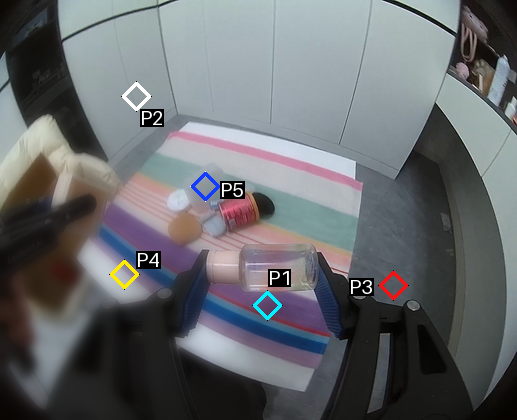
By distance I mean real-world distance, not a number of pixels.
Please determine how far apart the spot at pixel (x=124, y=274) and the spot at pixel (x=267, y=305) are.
about 28.1 cm
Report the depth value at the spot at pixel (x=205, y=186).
about 35.7 cm
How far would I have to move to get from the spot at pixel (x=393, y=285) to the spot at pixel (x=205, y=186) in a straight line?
about 89.9 cm
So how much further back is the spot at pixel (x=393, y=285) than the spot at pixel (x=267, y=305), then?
about 42.4 cm
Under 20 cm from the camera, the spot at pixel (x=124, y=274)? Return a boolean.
false
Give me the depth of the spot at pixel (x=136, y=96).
about 108.1 cm
